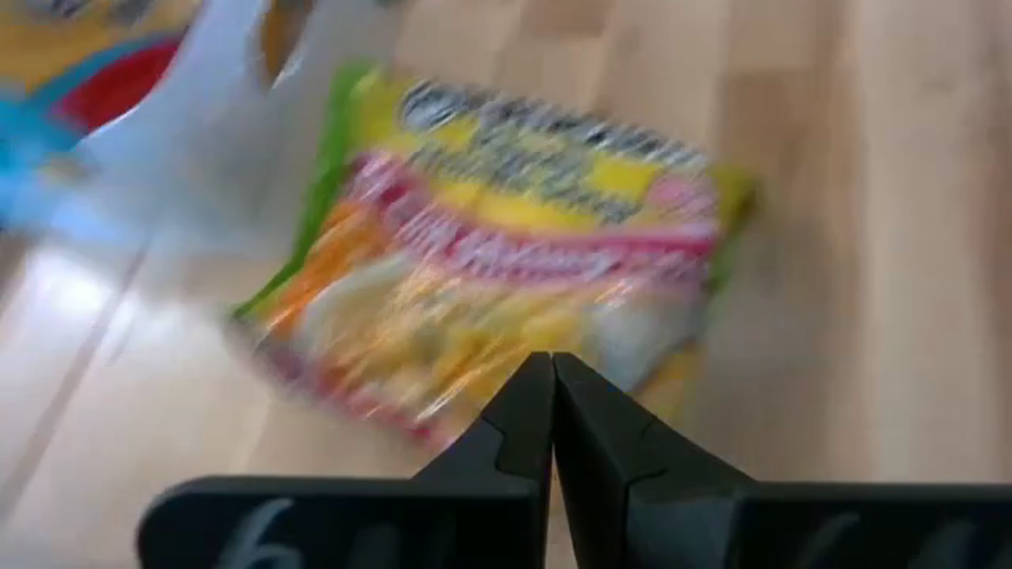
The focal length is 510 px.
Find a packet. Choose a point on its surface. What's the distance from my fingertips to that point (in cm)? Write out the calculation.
Where the fingertips would meet: at (556, 378), depth ≈ 11.0 cm
Packet: at (492, 252), depth ≈ 13.6 cm
Forward = object depth - fingertip depth = 13.6 - 11.0 = 2.6 cm
Right of the fingertips ≈ -1.5 cm
Down from the fingertips ≈ -2.9 cm
Total distance = √(forward² + right² + down²) = √(2.6² + (-1.5)² + (-2.9)²) = 4.2 cm
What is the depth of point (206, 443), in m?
0.173
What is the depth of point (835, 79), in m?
0.173
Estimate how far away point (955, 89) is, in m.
0.161
